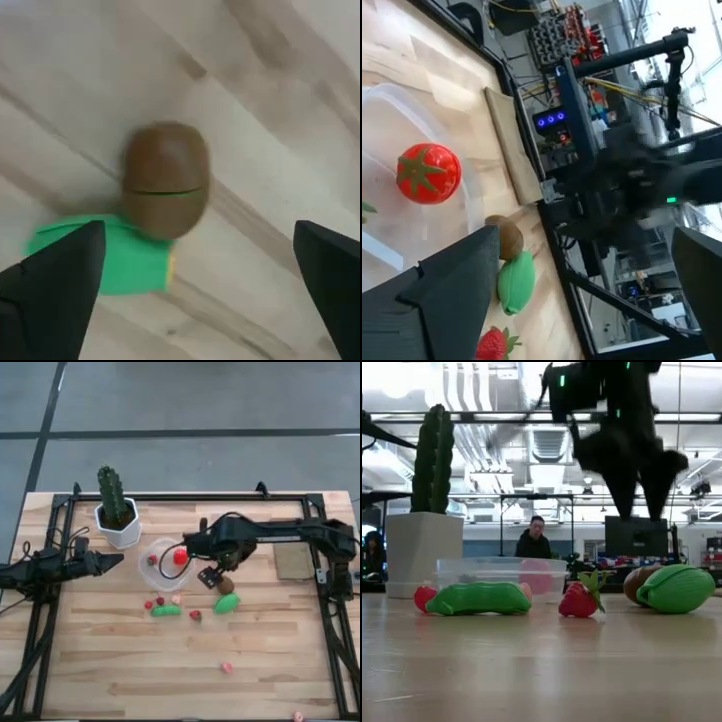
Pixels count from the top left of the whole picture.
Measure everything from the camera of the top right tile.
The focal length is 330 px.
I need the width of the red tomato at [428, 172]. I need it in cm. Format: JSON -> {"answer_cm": 4.9}
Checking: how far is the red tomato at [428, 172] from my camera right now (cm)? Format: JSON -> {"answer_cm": 25.7}
